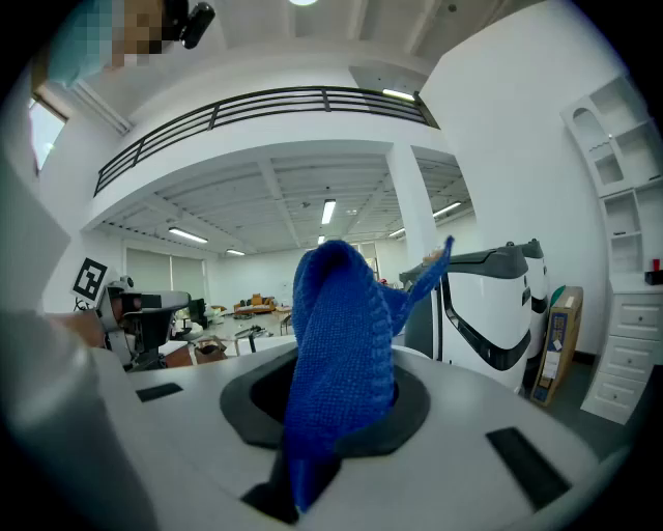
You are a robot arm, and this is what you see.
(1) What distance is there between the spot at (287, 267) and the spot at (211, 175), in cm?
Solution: 381.3 centimeters
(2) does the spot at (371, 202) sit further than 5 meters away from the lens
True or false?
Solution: false
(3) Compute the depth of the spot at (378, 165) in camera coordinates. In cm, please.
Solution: 211.9 centimeters
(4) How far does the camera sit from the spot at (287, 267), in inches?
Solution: 206.5 inches
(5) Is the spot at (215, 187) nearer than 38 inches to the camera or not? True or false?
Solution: false
